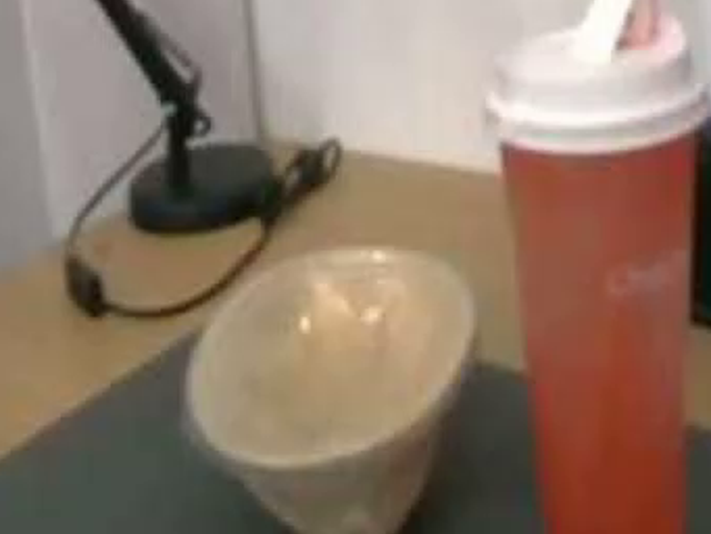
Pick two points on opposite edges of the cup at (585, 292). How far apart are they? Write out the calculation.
Actual size: about 6.7 cm
Edges: (519, 301), (690, 278)
Size in the image = sqrt((690 - 519)^2 + (301 - 278)^2) = 173 px
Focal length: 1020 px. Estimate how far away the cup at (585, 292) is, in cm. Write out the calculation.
Depth = focal length * actual size / size in the image = 1020 * 6.7 / 173 = 39.5 cm
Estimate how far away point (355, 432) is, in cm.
57.0
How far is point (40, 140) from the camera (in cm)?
143.1
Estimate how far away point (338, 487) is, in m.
0.460
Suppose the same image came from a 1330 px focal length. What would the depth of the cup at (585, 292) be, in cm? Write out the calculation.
Depth = focal length * actual size / size in the image = 1330 * 6.7 / 173 = 51.5 cm
